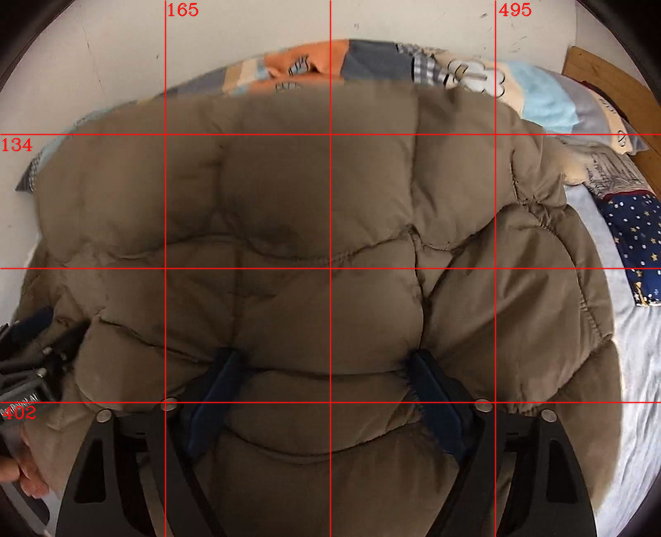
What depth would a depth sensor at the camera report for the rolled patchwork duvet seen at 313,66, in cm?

31.8

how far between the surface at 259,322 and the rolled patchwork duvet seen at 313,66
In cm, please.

44.4

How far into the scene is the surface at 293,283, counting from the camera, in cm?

10.8

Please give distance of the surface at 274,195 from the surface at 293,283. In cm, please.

4.0

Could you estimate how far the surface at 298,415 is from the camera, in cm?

9.3

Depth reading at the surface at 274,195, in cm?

10.7

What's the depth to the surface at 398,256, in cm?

11.0

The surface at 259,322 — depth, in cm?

10.7

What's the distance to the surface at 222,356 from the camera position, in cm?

9.5

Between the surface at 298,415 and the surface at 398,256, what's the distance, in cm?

8.1

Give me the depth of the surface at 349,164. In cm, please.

10.2

